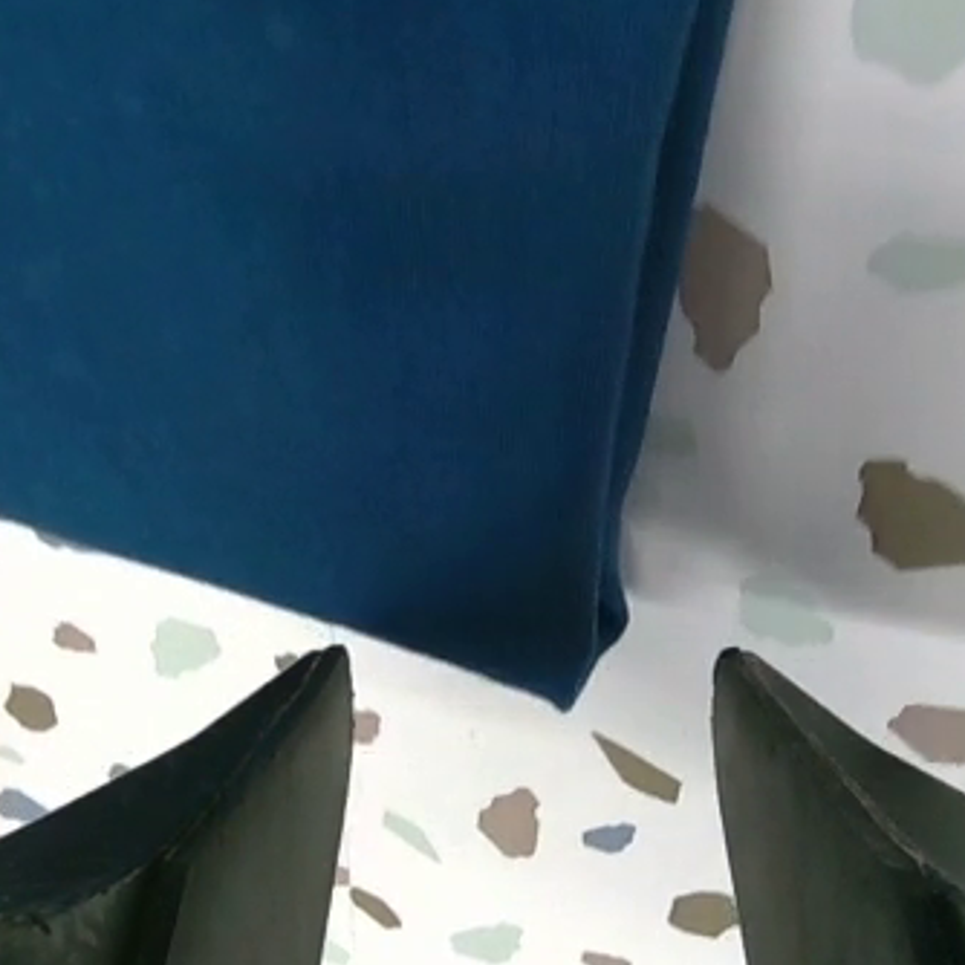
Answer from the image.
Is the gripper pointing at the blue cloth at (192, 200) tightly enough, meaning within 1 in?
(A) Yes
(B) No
B
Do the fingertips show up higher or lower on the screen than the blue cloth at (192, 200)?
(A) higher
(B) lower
B
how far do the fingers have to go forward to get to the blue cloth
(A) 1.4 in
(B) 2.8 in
A
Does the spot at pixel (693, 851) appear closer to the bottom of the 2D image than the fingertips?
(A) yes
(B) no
A
